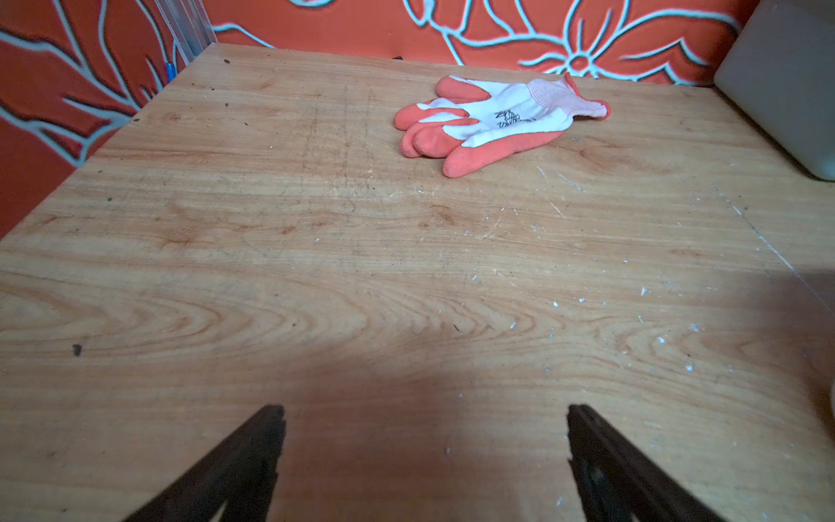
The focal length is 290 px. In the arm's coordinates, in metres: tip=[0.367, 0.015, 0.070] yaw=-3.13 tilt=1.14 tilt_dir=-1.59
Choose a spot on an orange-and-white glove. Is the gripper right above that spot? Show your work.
Orange-and-white glove: pixel (488, 120)
Spot straight below the gripper: (415, 444)
Gap right in the picture ≈ 0.067 m
Gap up in the picture ≈ 0.243 m
Picture right, in the arm's axes = (cos(yaw), sin(yaw)) = (cos(-3.13), sin(-3.13)) = (-1.000, -0.012)
Picture up, in the arm's axes = (-sin(yaw), cos(yaw)) = (0.012, -1.000)
Move = gap right × picture right + gap up × picture up = 0.067 × (-1.000, -0.012) + 0.243 × (0.012, -1.000) = (-0.064, -0.244) m
New position = tip + move = (0.367, 0.015) + (-0.064, -0.244) = (0.303, -0.229) m
Length of the move = √((-0.064)² + (-0.244)²) = 0.252 m
Lined up (within 0.02 m)? 0.252 ≥ 0.02, so no
